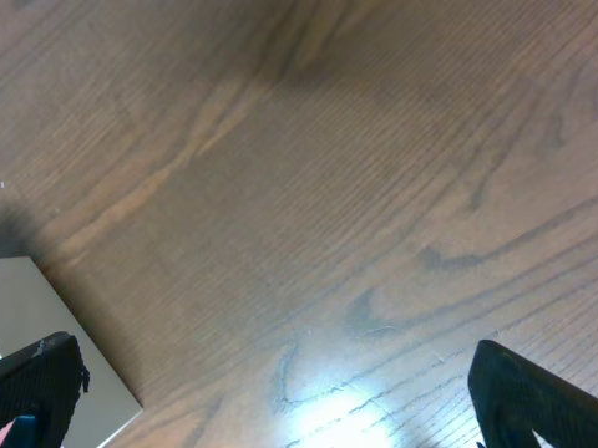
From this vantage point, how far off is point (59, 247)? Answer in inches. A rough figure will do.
Somewhere near 15 in.
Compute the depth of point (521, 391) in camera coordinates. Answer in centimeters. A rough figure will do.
Roughly 8 cm.
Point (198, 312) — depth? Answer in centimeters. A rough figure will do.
The depth is 35 cm.
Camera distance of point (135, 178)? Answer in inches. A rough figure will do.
14 in, roughly.
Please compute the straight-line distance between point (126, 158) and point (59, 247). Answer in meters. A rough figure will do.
They're about 0.11 m apart.
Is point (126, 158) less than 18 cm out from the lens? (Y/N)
N
